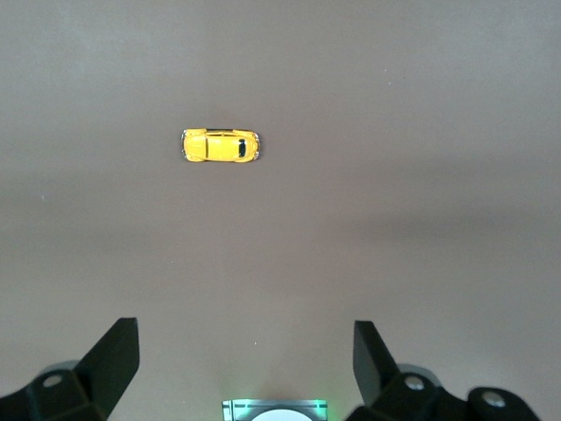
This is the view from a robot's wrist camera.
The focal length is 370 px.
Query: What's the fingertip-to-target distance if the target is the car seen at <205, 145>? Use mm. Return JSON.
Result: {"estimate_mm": 385}
